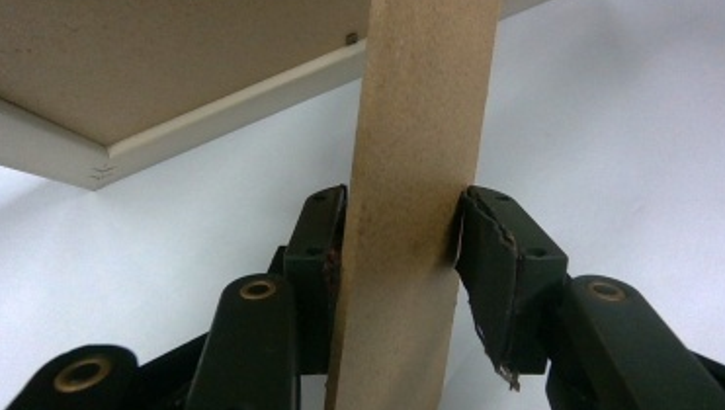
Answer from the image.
More than 31mm between the camera and the point at (344, 401)? Return a boolean. -> true
What depth would a depth sensor at the camera report for the point at (389, 366)? Reply in plain English. -> Roughly 78mm from the viewpoint.
Give me the direct distance from the point at (163, 135) to the point at (313, 217). Reply in plain English. -> About 112mm, straight-line.
Quick one: depth of the point at (313, 217)? Reply in plain English. -> Its depth is about 87mm.
